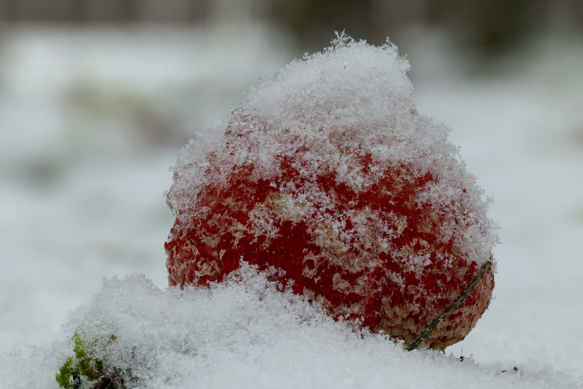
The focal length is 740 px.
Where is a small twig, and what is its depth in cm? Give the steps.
Location: (451, 307)
Edge pixels: (408, 350), (491, 263)
Span in the image = sqrt((491 - 408)**2 + (350 - 263)**2) = 120 px
Real span ~ 1.9 cm
Distance = focal length * real span / span in the image = 740 * 1.9 / 120 = 11.7 cm
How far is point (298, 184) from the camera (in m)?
0.12
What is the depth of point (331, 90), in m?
0.12
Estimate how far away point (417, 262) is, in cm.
11.4
